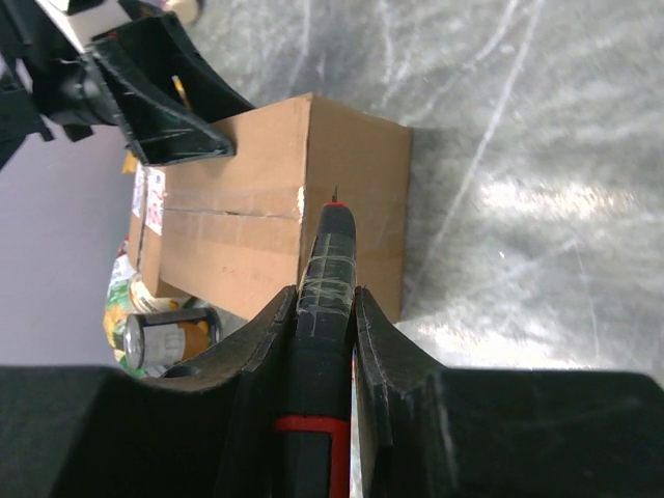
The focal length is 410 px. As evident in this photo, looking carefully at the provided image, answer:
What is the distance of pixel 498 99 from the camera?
0.895 ft

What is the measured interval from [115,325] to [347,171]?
52.5cm

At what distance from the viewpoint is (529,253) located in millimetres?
256

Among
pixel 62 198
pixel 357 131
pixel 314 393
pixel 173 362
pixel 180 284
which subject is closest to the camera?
pixel 314 393

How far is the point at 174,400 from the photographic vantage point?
0.144 ft

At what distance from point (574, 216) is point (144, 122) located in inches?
12.83

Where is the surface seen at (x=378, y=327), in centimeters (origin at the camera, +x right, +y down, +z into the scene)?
(1.0, 2.1, 10.5)

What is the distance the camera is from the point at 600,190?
22.7 cm

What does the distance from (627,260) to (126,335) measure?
56.6 centimetres

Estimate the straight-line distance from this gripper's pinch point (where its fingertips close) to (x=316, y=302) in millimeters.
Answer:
19

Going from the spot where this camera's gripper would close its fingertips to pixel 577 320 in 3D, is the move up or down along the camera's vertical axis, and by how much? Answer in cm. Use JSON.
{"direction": "down", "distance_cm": 2.4}

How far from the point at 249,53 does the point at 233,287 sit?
1.155 ft

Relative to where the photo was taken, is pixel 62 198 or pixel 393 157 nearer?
pixel 393 157

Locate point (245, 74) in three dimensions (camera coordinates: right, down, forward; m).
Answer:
(-0.125, -0.229, 0.538)

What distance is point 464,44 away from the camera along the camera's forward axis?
0.293m

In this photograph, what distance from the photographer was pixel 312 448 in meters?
0.100

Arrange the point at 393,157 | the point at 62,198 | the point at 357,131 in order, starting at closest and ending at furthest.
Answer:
the point at 357,131
the point at 393,157
the point at 62,198

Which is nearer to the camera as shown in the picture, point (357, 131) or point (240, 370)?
point (240, 370)

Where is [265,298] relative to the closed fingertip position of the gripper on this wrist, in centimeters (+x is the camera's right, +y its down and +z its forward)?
(-4.8, 1.8, 14.1)

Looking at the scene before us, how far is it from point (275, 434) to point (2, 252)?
80.6cm

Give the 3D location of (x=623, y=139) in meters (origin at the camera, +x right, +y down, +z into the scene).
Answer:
(0.154, -0.058, 0.219)

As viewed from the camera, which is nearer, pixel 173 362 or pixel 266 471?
pixel 266 471

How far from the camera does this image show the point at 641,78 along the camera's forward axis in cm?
21.4

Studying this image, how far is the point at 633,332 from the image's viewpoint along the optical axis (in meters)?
0.215

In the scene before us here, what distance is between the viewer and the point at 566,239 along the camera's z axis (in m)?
0.240

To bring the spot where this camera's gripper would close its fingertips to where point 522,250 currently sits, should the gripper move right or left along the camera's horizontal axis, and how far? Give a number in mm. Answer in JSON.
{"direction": "right", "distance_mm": 122}

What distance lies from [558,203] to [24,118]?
41.8 centimetres
